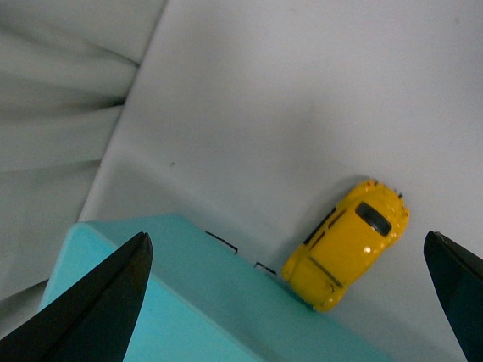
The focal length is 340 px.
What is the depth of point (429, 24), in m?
0.24
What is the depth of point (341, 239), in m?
0.23
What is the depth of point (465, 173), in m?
0.24
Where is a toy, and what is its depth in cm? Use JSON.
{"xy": [347, 244], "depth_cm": 22.5}
